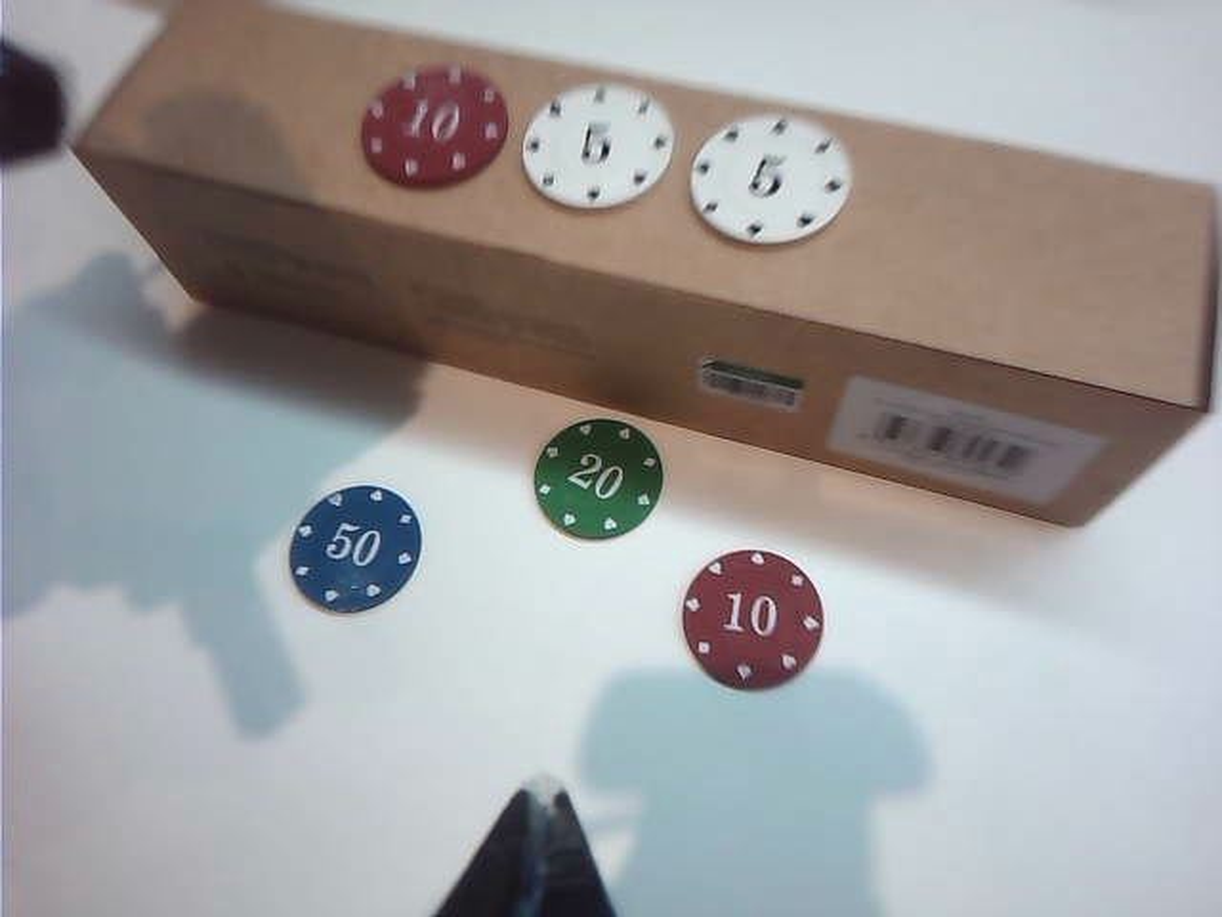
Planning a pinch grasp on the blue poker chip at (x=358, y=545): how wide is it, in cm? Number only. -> 3.8
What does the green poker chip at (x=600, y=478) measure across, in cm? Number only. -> 3.8
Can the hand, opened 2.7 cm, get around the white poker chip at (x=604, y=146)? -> nope
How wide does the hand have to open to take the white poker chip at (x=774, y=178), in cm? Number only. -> 3.8
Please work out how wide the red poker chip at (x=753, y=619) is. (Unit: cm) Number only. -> 3.8
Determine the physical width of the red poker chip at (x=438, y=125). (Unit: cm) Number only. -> 3.9
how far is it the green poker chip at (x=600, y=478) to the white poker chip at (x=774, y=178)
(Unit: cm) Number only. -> 9.8
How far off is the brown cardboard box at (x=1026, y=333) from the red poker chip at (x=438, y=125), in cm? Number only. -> 15.4
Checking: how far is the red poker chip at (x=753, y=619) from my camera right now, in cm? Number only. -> 23.7
